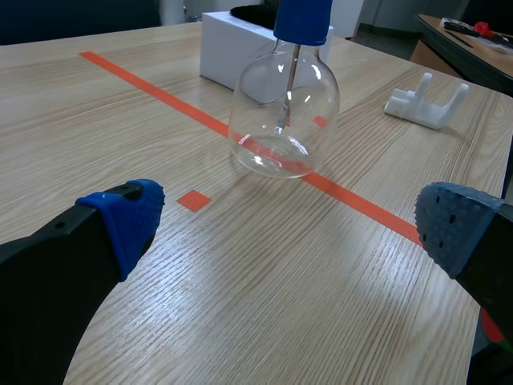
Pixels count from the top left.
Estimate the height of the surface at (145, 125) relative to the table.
0.000 meters.
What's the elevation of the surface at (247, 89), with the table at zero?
0.067 meters.
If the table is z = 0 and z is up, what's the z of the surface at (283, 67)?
0.089 meters.
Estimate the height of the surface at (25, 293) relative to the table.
0.108 meters.
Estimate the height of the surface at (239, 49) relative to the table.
0.052 meters.
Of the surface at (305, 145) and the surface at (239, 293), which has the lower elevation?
The surface at (239, 293).
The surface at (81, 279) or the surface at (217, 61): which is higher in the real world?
The surface at (81, 279).
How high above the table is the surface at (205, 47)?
0.039 meters.
